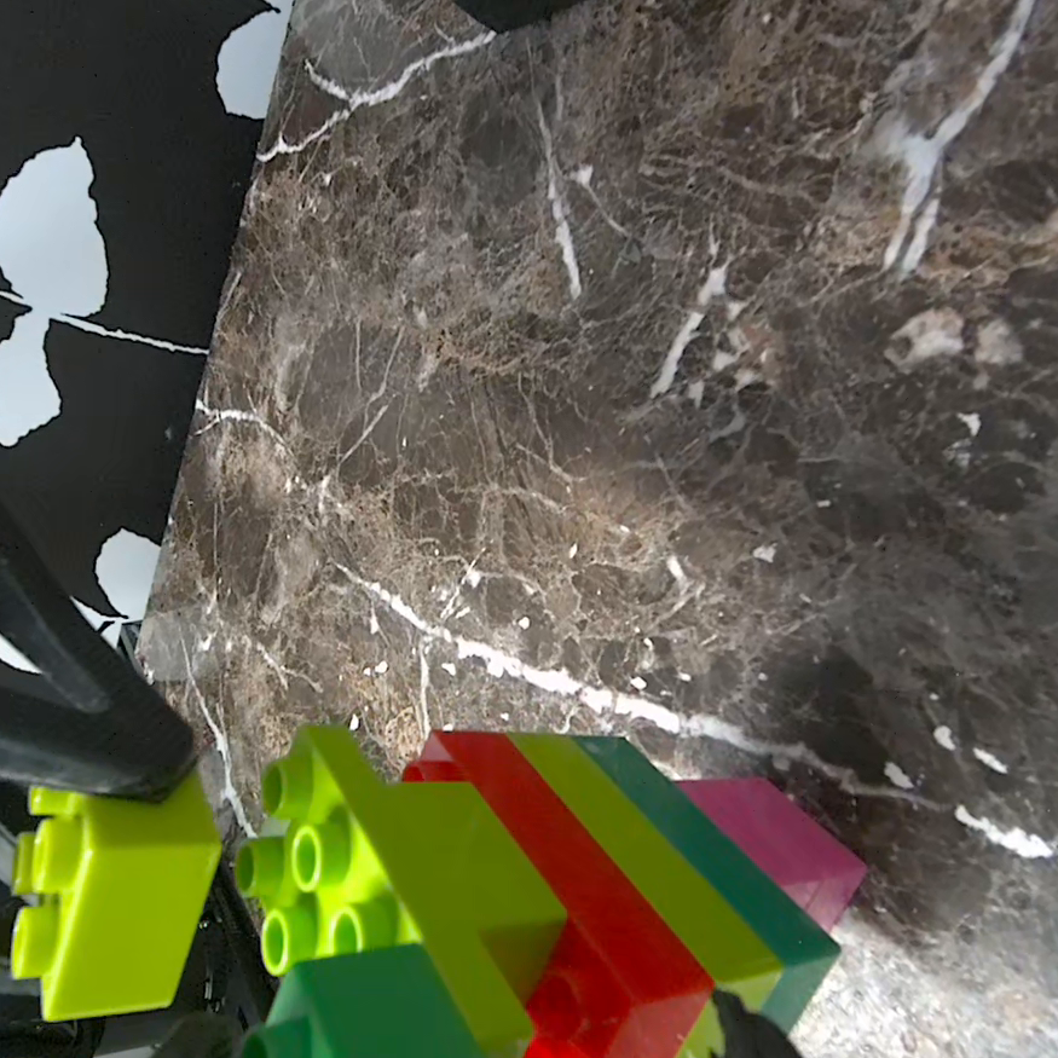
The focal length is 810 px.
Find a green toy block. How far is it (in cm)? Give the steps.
Location: (115, 866)
Endpoints: (116, 798), (116, 1012)
Apparent size = 1012 − 798 = 214 px
Real size ≈ 3.3 cm
Depth = focal length × real size ÷ apparent size = 810 × 3.3 ÷ 214 = 12.5 cm
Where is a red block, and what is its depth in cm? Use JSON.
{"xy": [623, 987], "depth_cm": 11.9}
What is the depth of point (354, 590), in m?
0.38
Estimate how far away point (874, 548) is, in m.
0.19
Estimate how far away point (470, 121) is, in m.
0.35
